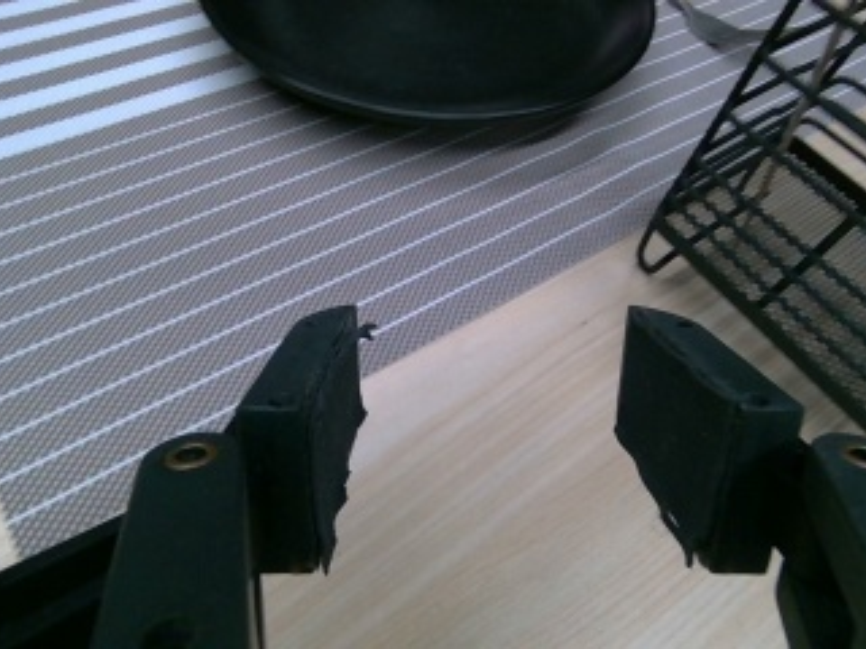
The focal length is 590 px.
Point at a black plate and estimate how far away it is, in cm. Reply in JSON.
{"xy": [420, 60], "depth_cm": 26.3}
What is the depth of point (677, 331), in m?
0.092
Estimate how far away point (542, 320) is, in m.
0.209
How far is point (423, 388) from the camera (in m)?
0.191
